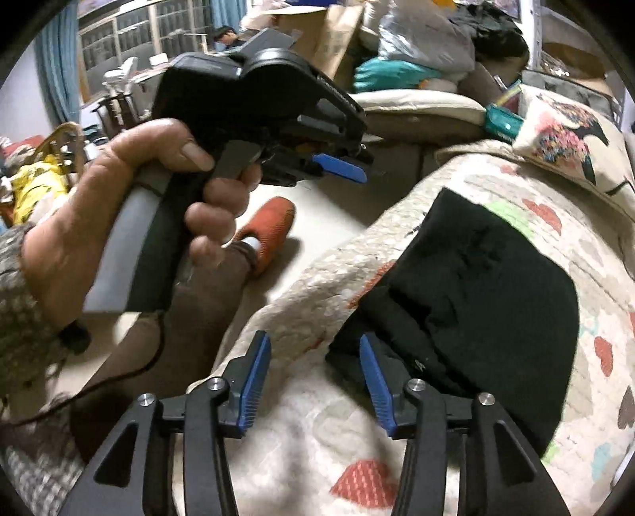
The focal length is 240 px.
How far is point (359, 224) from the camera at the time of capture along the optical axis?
79.7cm

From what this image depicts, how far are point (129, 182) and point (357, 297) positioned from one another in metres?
0.199

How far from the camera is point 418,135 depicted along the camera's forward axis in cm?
49.2

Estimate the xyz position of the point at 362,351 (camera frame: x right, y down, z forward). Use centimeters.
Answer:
(2.3, 3.7, 11.1)

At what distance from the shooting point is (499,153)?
38.1 cm

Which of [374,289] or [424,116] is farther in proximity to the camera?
[424,116]

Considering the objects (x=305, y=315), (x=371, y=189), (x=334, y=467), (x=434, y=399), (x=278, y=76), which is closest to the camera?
(x=434, y=399)

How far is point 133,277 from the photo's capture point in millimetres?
76

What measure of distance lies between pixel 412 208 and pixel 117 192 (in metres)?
0.331

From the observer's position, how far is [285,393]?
0.180 meters

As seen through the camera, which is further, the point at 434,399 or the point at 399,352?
the point at 399,352

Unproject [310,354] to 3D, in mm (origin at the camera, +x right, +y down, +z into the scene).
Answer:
(-3, 67, 196)

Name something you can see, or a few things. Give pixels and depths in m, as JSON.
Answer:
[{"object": "black pants", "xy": [476, 286], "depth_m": 0.143}, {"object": "heart-patterned quilt", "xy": [318, 429], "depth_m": 0.152}]

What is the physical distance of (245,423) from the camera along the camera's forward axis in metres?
0.064

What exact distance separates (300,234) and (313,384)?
653mm

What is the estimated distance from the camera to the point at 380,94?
48.2cm

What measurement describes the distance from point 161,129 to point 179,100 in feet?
0.065

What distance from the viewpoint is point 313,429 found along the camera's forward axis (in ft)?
0.501
